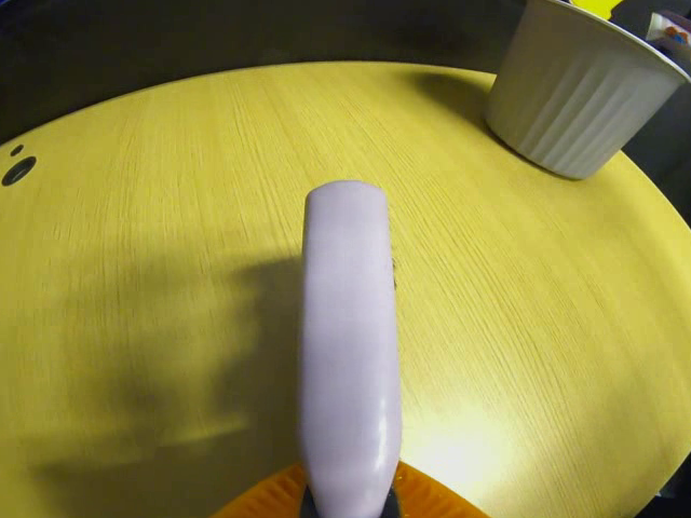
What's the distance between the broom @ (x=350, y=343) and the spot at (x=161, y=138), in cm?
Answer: 30.8
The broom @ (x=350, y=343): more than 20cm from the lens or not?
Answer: No.
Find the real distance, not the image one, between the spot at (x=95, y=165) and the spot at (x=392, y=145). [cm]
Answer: 29.1
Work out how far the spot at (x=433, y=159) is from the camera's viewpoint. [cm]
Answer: 31.8
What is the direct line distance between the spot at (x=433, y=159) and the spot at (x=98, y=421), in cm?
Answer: 36.2
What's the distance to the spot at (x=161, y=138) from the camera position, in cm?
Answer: 28.8
